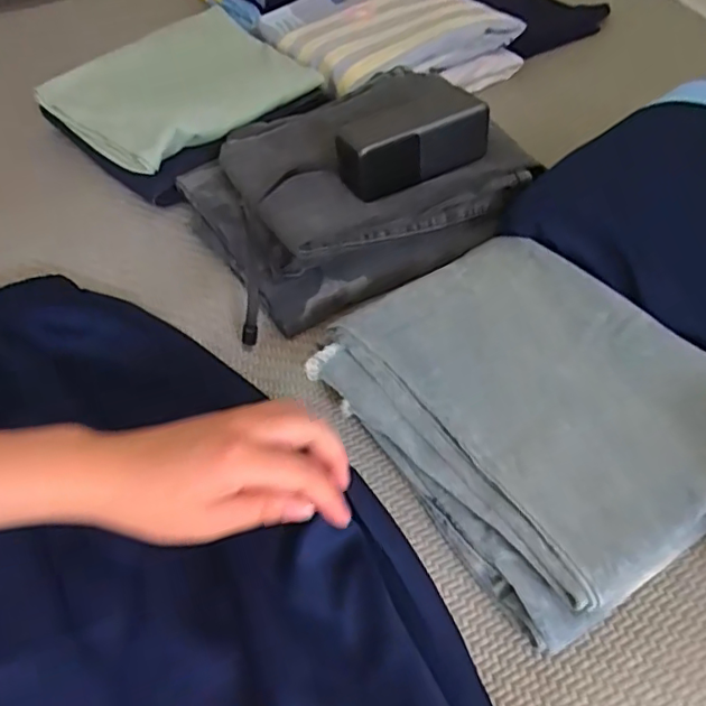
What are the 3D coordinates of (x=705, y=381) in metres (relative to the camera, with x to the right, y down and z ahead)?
(0.234, 0.019, 0.419)

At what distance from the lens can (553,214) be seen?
534mm

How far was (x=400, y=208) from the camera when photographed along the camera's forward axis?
552 mm

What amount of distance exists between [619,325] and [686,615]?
0.631 ft

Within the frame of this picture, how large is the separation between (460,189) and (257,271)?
194 mm

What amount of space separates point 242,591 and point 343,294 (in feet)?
0.83

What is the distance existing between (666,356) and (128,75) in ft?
2.22

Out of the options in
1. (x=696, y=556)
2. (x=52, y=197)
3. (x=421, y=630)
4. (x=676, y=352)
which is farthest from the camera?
(x=52, y=197)

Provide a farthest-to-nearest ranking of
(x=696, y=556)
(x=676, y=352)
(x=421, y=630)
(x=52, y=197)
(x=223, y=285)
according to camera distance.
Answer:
(x=52, y=197)
(x=223, y=285)
(x=676, y=352)
(x=696, y=556)
(x=421, y=630)

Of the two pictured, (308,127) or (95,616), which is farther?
(308,127)

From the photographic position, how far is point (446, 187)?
56.1 centimetres

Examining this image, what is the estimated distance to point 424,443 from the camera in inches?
16.45

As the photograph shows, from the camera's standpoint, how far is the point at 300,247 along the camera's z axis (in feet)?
1.67

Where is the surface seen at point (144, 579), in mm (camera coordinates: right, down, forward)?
(-125, 136, 378)

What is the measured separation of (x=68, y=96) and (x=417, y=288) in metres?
0.52

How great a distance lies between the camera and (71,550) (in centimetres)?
37.4

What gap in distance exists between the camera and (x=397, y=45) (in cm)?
76.2

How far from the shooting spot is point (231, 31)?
0.78 meters

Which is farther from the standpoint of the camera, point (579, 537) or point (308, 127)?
point (308, 127)

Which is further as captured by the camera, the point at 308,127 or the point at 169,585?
the point at 308,127

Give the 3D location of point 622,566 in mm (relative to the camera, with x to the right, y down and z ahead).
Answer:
(150, 119, 352)

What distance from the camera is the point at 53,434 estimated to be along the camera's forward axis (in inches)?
12.74

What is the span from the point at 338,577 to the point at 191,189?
43.0 centimetres
